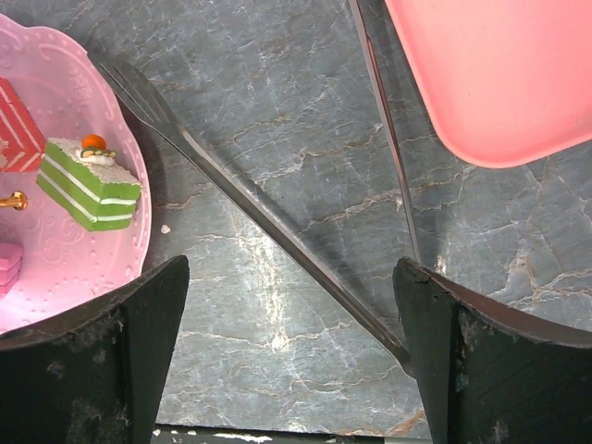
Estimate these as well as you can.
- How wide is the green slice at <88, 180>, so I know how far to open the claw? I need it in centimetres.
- Roughly 4.7cm.
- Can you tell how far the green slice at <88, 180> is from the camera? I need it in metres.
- The green slice at <88, 180> sits about 0.213m away.
